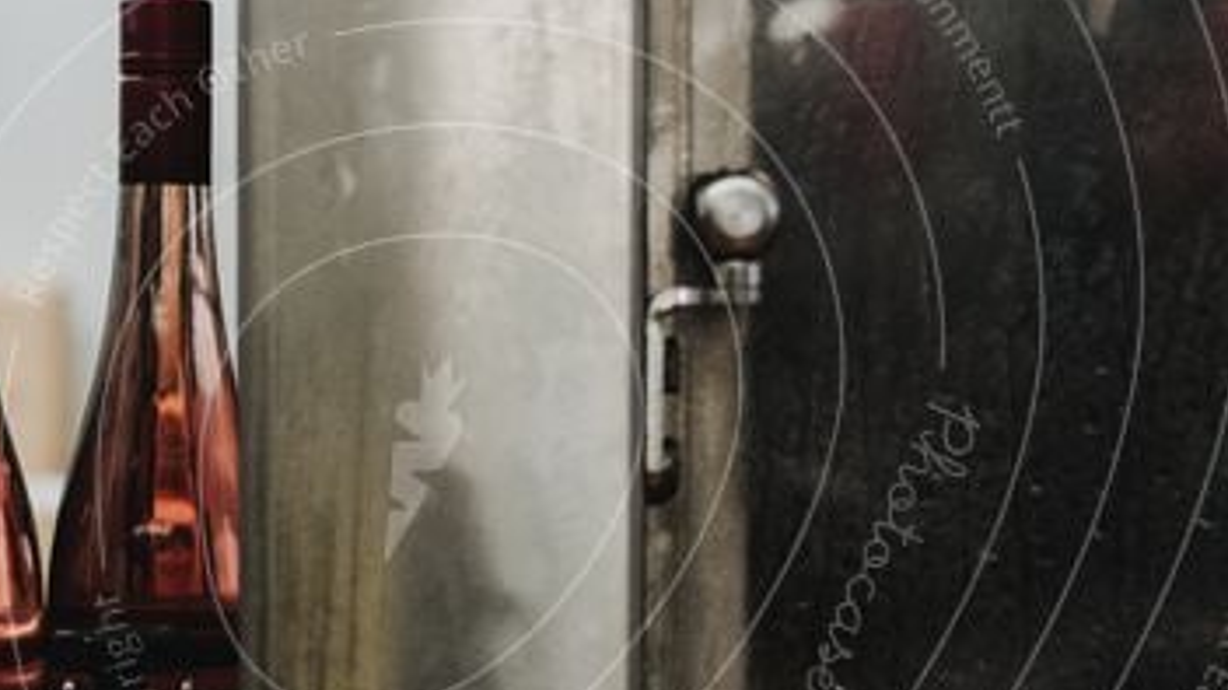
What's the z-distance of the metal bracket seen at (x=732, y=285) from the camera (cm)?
109 cm
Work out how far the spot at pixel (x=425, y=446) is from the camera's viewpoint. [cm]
109 cm
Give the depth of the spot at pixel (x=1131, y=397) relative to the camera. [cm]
111 cm
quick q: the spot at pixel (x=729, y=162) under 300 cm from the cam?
yes
